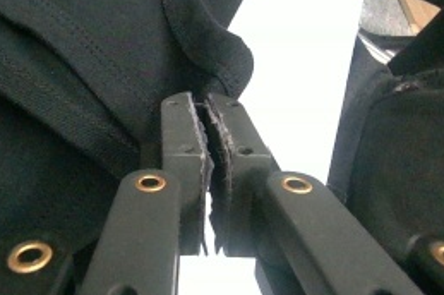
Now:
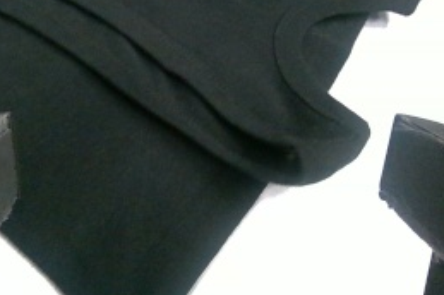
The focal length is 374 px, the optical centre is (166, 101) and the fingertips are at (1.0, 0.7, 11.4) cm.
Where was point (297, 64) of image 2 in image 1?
[188, 2]
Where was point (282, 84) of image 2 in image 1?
[166, 32]
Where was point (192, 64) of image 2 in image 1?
[50, 12]
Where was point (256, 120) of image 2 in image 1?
[132, 88]
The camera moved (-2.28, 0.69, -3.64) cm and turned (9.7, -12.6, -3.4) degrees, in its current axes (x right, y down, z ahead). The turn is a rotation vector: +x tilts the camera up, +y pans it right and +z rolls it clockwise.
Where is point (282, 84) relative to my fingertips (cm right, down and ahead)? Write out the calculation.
In image 1: (166, 32)
Lens distortion: small
Without the rotation = (166, 32) rotated by (-9.7, 12.6, 3.4) degrees = (251, 98)
Parallax in x = 251 - 282 = -31 px
Pixels from centre = 251 - 166 = 85 px
Depth = (focal length * move right - pixels from centre * move ahead) / parallax = (374 * (-2.28) - 85 * (-3.64)) / (-31) = (-852.72 - (-309.4)) / (-31) = -543.32 / (-31) = 17.5 cm
Right of the camera = (x - centre x) * depth / focal length = (282 - 166) * 17.5 / 374 = 5.4 cm
Down from the camera = (y - centre y) * depth / focal length = (84 - 101) * 17.5 / 374 = -0.8 cm
Offset = (right, down, depth) - fingertips = (5.4, -0.8, 17.5) - (1.0, 0.7, 11.4) = (4.4, -1.5, 6.1) cm
Between the fingers? no
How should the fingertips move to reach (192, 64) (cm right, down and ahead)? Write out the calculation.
In image 1: (50, 12)
Lens distortion: small
Without the rotation = (50, 12) rotated by (-9.7, 12.6, 3.4) degrees = (141, 75)
Parallax in x = 141 - 192 = -51 px
Pixels from centre = 141 - 166 = -25 px
Depth = (focal length * move right - pixels from centre * move ahead) / parallax = (374 * (-2.28) - (-25) * (-3.64)) / (-51) = (-852.72 - 91) / (-51) = -943.72 / (-51) = 18.5 cm
Right of the camera = (x - centre x) * depth / focal length = (192 - 166) * 18.5 / 374 = 1.3 cm
Down from the camera = (y - centre y) * depth / focal length = (64 - 101) * 18.5 / 374 = -1.8 cm
Offset = (right, down, depth) - fingertips = (1.3, -1.8, 18.5) - (1.0, 0.7, 11.4) = (0.3, -2.5, 7.1) cm
Between the fingers? no
